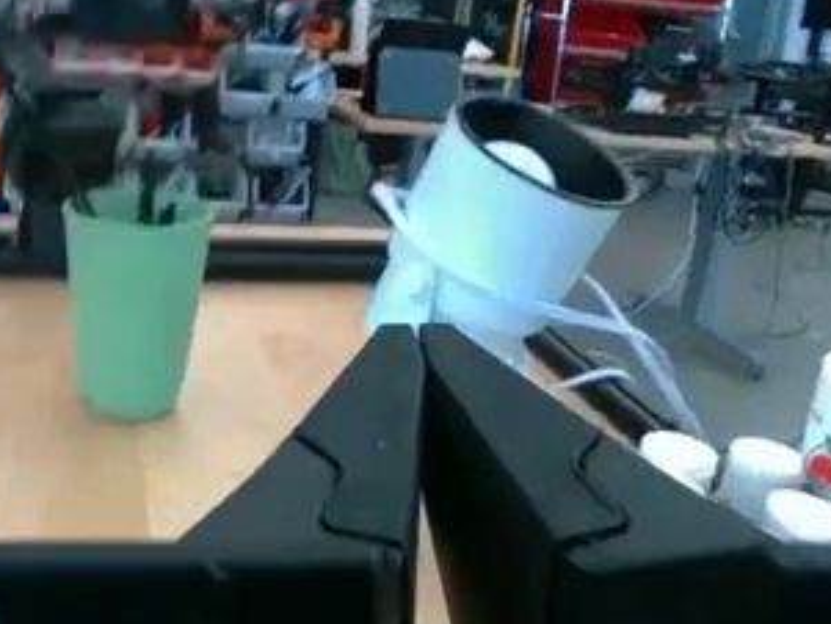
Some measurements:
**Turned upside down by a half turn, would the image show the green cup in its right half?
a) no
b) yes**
b

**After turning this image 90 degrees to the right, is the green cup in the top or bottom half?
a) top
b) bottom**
a

